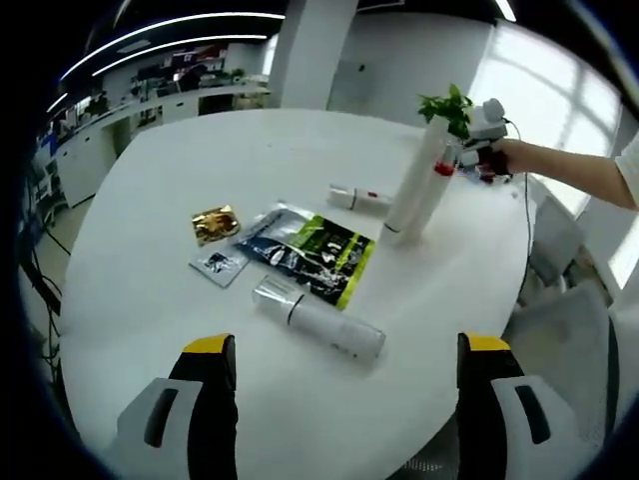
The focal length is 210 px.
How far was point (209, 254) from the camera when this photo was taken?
213mm

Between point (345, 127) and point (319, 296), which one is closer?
point (319, 296)

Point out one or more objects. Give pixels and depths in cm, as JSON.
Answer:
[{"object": "tall pale bottle", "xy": [418, 184], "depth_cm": 22.3}, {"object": "silver-capped white bottle", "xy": [319, 318], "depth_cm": 17.0}, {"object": "green plant", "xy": [446, 105], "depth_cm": 74.3}, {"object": "small white tube", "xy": [358, 197], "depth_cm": 32.4}, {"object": "dark green-edged packet", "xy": [310, 249], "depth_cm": 25.4}, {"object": "white table", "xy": [181, 159], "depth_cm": 35.6}]

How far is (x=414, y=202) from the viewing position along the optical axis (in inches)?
9.64

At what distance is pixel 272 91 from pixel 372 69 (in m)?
1.41

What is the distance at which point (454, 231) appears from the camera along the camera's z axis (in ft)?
1.25

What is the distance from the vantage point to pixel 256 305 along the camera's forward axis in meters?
0.19

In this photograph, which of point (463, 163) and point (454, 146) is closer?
point (454, 146)

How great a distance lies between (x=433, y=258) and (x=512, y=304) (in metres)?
0.18

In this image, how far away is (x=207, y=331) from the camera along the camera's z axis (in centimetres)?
15.5

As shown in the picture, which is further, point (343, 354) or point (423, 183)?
point (423, 183)

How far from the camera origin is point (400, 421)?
0.14 m

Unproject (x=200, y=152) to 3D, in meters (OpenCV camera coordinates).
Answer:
(-0.337, -0.226, 0.391)

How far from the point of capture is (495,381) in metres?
0.05

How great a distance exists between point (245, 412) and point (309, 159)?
1.532 feet

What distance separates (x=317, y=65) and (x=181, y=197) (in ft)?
8.92

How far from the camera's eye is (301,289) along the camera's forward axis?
0.21 metres

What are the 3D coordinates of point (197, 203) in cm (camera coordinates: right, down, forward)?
(-22.1, -6.6, 26.8)
